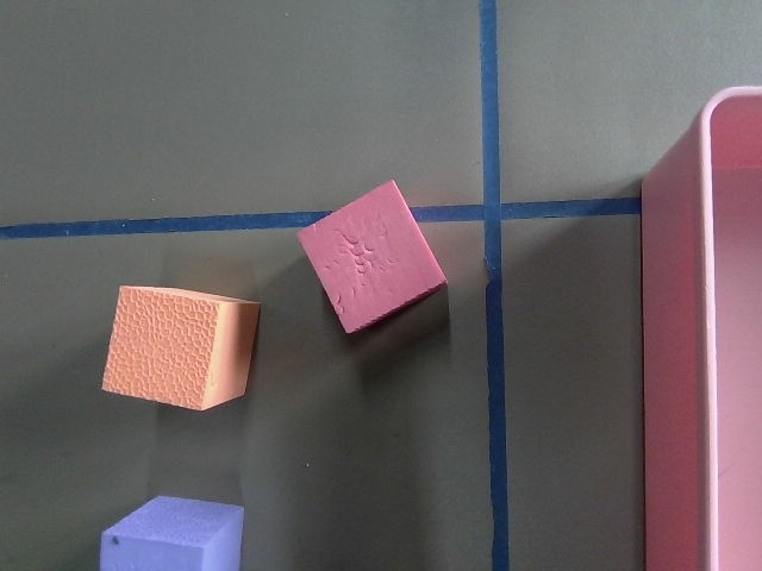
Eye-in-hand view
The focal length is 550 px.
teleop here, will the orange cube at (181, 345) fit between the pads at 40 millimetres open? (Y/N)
N
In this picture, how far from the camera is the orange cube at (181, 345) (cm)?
30.2 centimetres
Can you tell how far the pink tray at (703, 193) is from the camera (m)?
0.231 metres
